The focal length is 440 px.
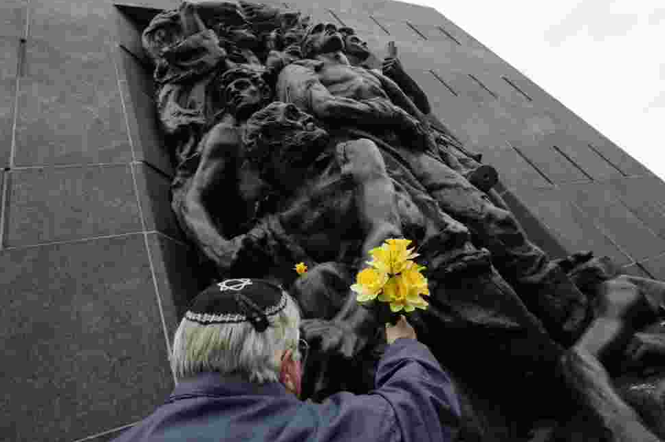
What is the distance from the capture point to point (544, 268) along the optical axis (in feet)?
9.92

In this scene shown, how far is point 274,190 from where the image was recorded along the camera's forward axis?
3251mm

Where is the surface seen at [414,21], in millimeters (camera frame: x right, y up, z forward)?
(1576, 3838, 8443)

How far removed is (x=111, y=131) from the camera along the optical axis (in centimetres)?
365

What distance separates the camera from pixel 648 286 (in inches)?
118

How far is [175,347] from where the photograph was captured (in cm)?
125

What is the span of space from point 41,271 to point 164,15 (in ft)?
11.6

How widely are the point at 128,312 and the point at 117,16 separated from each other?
13.9ft

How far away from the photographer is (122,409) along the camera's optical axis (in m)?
2.20

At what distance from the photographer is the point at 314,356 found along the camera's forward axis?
78.9 inches

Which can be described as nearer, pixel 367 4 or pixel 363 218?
pixel 363 218

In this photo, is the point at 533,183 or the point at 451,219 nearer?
the point at 451,219

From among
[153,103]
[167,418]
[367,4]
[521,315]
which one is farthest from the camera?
[367,4]

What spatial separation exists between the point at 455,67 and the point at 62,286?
6480 millimetres

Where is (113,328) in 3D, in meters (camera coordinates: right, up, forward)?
(-1.25, -0.61, 2.49)

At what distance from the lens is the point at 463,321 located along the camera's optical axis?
2.47 m

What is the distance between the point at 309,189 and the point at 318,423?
2092 millimetres

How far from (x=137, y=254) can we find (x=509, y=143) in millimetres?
4875

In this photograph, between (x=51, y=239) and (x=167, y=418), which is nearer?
(x=167, y=418)

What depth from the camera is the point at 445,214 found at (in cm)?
299

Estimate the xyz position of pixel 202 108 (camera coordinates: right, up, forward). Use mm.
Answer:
(-1266, 1095, 4251)

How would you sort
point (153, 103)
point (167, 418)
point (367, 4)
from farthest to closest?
point (367, 4), point (153, 103), point (167, 418)

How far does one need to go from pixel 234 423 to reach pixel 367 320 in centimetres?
112
